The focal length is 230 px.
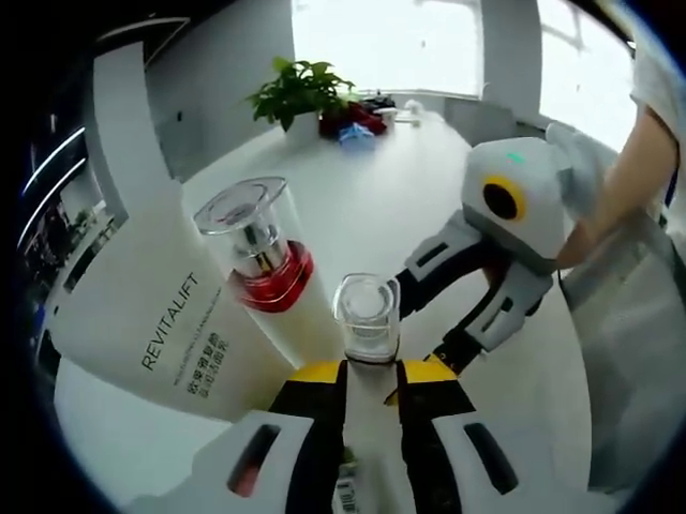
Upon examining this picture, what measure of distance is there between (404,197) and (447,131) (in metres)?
0.681

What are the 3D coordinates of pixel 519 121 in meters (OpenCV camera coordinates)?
(1.420, -1.307, 1.409)

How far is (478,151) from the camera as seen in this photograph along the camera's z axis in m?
0.101

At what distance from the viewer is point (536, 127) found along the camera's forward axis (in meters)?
1.396

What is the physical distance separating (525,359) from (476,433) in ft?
0.591

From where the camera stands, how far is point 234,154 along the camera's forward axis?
0.891 meters

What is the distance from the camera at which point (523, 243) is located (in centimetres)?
10.5

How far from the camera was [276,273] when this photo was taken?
0.094 metres

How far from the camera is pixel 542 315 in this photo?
0.198m

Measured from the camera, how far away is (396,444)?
13.5cm

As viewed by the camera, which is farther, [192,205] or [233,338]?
[192,205]

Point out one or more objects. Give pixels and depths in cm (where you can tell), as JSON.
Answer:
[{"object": "white REVITALIFT tube", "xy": [161, 332]}, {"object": "taller red-collared bottle", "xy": [263, 268], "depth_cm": 8.9}]

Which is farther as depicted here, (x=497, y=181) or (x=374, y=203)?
(x=374, y=203)

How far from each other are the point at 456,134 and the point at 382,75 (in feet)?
4.502

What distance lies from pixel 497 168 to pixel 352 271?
205mm

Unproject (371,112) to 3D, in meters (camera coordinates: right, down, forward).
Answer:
(0.032, -0.717, 0.908)

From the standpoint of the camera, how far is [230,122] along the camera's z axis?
1785 millimetres

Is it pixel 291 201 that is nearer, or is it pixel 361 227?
pixel 361 227
